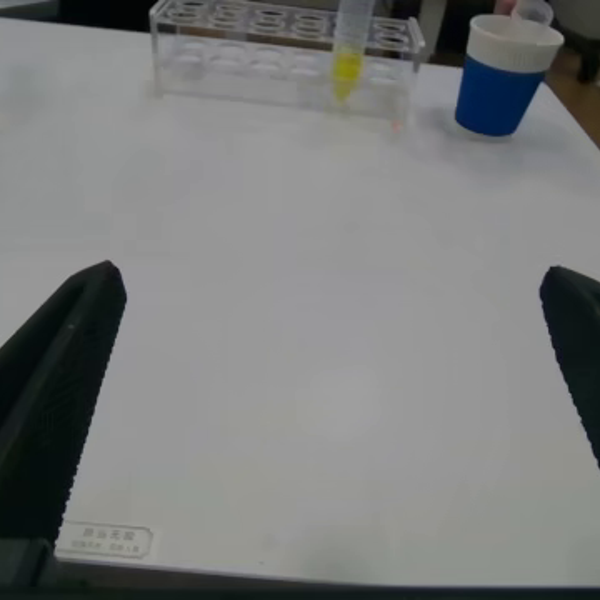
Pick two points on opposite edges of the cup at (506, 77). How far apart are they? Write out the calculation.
Physical size ≈ 6.4 cm
Edges: (464, 67), (539, 86)
Apparent size = √((539 - 464)² + (86 - 67)²) = 77 px
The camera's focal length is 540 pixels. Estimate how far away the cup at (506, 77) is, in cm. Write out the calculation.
Distance = focal length × physical size / apparent size = 540 × 6.4 / 77 = 44.9 cm
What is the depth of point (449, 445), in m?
0.257
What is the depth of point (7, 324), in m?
0.288
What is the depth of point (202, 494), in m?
0.229
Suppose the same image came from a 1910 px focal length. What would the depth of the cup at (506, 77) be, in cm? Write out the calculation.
Distance = focal length × physical size / apparent size = 1910 × 6.4 / 77 = 158.8 cm
